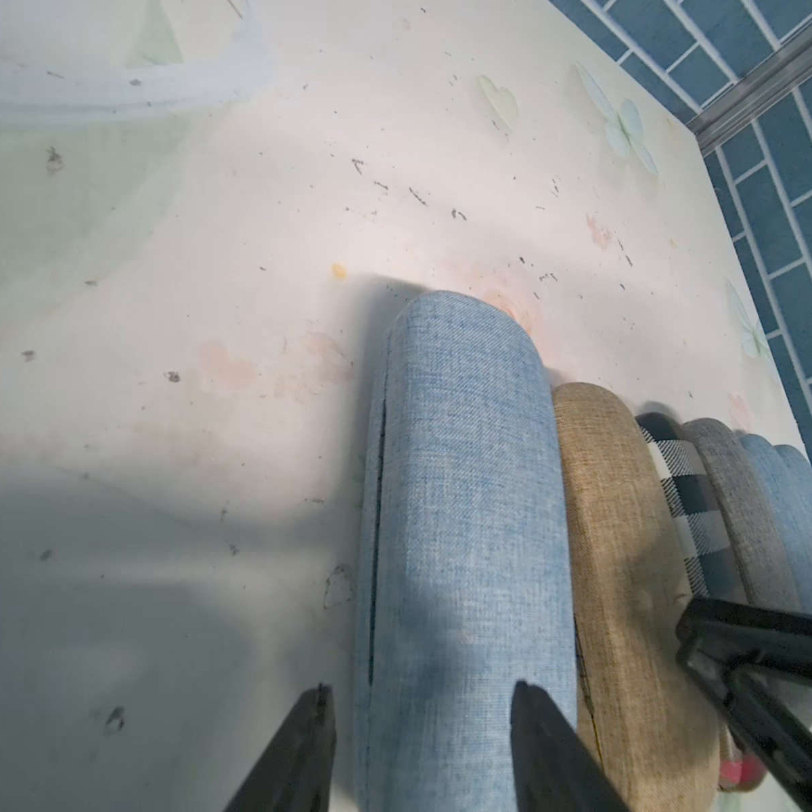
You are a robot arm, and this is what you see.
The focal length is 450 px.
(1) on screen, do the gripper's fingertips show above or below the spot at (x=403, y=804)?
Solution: above
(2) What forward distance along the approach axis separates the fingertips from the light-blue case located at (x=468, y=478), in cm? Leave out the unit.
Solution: 4.6
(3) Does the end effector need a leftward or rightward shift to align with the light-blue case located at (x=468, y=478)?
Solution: right
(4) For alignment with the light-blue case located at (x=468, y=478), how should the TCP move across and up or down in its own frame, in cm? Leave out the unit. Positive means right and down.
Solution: (1.3, -2.0)
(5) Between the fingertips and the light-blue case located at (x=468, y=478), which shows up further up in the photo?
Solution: the light-blue case located at (x=468, y=478)
